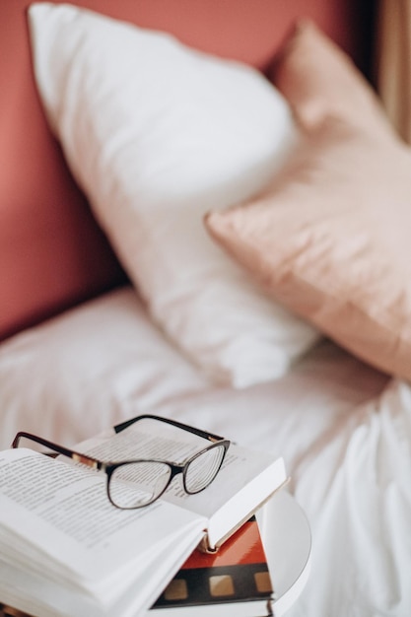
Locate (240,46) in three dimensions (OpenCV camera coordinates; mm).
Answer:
(75, -555, 1243)

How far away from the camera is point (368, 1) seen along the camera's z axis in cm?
168

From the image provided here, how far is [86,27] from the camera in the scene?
0.86m

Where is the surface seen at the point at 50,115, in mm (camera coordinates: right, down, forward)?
(-235, -292, 889)

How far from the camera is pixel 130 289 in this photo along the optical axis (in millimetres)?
1047

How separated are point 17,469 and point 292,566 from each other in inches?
9.2

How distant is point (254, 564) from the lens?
44 centimetres

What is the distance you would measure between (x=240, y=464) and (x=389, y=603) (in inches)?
7.7

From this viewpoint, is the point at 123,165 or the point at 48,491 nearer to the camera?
the point at 48,491

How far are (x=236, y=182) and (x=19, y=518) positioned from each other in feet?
2.06

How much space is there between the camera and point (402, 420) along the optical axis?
0.71 m

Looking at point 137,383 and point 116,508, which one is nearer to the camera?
point 116,508

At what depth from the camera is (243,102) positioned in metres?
1.00

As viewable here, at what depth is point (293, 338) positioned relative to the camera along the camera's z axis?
34.5 inches

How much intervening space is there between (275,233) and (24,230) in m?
0.40

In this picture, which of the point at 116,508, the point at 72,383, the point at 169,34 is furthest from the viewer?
the point at 169,34

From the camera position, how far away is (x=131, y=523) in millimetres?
409

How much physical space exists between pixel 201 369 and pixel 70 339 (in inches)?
7.6

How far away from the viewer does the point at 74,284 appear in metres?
1.01

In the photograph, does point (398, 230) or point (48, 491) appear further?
point (398, 230)

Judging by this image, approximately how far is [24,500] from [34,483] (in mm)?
21

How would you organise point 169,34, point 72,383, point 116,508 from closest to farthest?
point 116,508, point 72,383, point 169,34

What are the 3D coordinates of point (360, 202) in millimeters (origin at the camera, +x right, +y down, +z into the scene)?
(210, -144, 797)
